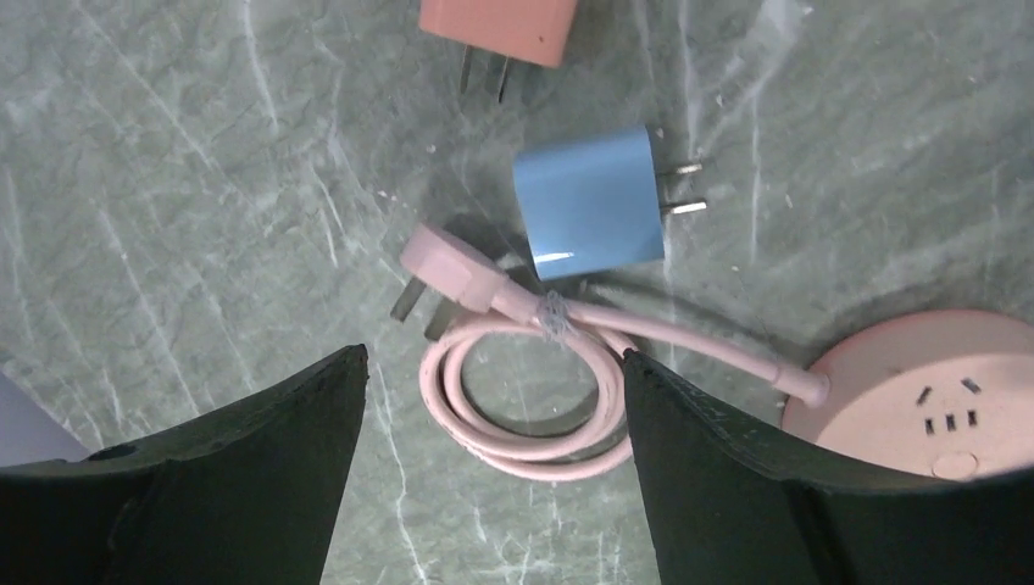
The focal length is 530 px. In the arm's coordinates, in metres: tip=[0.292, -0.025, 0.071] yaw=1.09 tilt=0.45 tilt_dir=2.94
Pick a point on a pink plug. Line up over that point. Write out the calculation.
Pink plug: at (454, 271)
Spot straight below the gripper: (512, 299)
Error right in the picture: about -0.017 m
Error up in the picture: about 0.014 m
Picture right, in the arm's axes = (cos(yaw), sin(yaw)) = (cos(1.09), sin(1.09)) = (0.462, 0.887)
Picture up, in the arm's axes = (-sin(yaw), cos(yaw)) = (-0.887, 0.462)
Move = error right * picture right + error up * picture up = -0.017 * (0.462, 0.887) + 0.014 * (-0.887, 0.462) = (-0.020, -0.009) m
New position = tip + move = (0.292, -0.025) + (-0.020, -0.009) = (0.272, -0.034) m
Length of the move = sqrt((-0.020)^2 + (-0.009)^2) = 0.022 m
Lined up already (within 0.02 m)? 0.022 >= 0.02, so no
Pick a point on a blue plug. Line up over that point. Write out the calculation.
Blue plug: at (589, 201)
Spot straight below the gripper: (512, 299)
Error right in the picture: about 0.024 m
Error up in the picture: about 0.037 m
Picture right, in the arm's axes = (cos(yaw), sin(yaw)) = (cos(1.09), sin(1.09)) = (0.462, 0.887)
Picture up, in the arm's axes = (-sin(yaw), cos(yaw)) = (-0.887, 0.462)
Move = error right * picture right + error up * picture up = 0.024 * (0.462, 0.887) + 0.037 * (-0.887, 0.462) = (-0.022, 0.038) m
New position = tip + move = (0.292, -0.025) + (-0.022, 0.038) = (0.270, 0.013) m
Length of the move = sqrt((-0.022)^2 + 0.038^2) = 0.044 m
Lined up already (within 0.02 m)? 0.044 >= 0.02, so no
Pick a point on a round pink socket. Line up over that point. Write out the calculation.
Round pink socket: at (928, 391)
Spot straight below the gripper: (512, 299)
Error right in the picture: about 0.142 m
Error up in the picture: about -0.023 m
Picture right, in the arm's axes = (cos(yaw), sin(yaw)) = (cos(1.09), sin(1.09)) = (0.462, 0.887)
Picture up, in the arm's axes = (-sin(yaw), cos(yaw)) = (-0.887, 0.462)
Move = error right * picture right + error up * picture up = 0.142 * (0.462, 0.887) + (-0.023) * (-0.887, 0.462) = (0.086, 0.115) m
New position = tip + move = (0.292, -0.025) + (0.086, 0.115) = (0.378, 0.090) m
Length of the move = sqrt(0.086^2 + 0.115^2) = 0.144 m
Lined up already (within 0.02 m)? 0.144 >= 0.02, so no
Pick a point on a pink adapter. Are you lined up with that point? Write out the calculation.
Pink adapter: at (498, 27)
Spot straight below the gripper: (512, 299)
Error right in the picture: about -0.004 m
Error up in the picture: about 0.085 m
Picture right, in the arm's axes = (cos(yaw), sin(yaw)) = (cos(1.09), sin(1.09)) = (0.462, 0.887)
Picture up, in the arm's axes = (-sin(yaw), cos(yaw)) = (-0.887, 0.462)
Move = error right * picture right + error up * picture up = -0.004 * (0.462, 0.887) + 0.085 * (-0.887, 0.462) = (-0.077, 0.036) m
New position = tip + move = (0.292, -0.025) + (-0.077, 0.036) = (0.215, 0.011) m
Length of the move = sqrt((-0.077)^2 + 0.036^2) = 0.085 m
Lined up (within 0.02 m)? 0.085 >= 0.02, so no
